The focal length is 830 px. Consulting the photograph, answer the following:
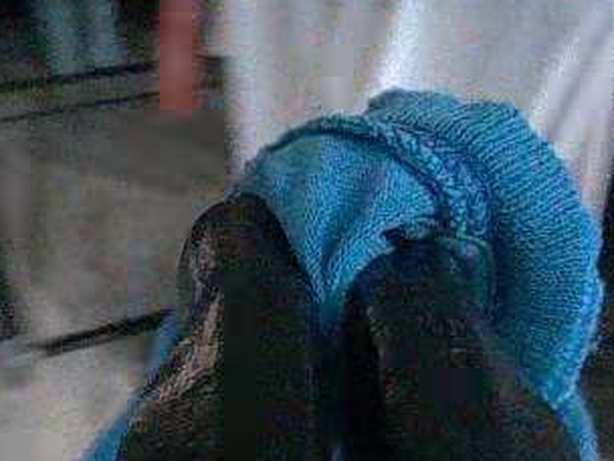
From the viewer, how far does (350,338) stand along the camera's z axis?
0.242 feet

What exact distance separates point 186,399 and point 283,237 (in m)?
0.02

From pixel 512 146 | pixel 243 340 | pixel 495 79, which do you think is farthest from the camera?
pixel 495 79

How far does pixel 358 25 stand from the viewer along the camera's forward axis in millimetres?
609

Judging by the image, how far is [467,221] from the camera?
0.292 feet

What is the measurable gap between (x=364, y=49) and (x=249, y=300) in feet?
1.83

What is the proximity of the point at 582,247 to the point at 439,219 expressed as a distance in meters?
0.02

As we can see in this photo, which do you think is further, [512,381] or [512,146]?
[512,146]

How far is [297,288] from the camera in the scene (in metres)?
0.07

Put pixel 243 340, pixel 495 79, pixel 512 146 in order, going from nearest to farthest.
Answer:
pixel 243 340 < pixel 512 146 < pixel 495 79

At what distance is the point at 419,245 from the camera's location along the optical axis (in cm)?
8.1

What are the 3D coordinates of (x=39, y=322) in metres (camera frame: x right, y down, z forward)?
(-0.357, 0.122, 1.086)

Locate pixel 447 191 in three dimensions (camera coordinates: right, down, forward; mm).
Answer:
(15, -4, 88)

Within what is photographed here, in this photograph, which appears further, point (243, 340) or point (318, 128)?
point (318, 128)

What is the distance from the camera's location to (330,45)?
2.078 ft

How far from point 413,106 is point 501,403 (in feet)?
0.16

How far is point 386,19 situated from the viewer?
59.0cm

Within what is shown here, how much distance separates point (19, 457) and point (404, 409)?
3.107 ft

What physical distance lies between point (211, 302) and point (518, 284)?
0.04 metres

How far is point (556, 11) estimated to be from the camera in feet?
1.74

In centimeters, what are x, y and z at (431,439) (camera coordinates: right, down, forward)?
(0.9, 1.6, 6.2)

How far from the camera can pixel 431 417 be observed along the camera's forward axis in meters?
0.06

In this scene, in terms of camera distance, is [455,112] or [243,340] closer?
[243,340]
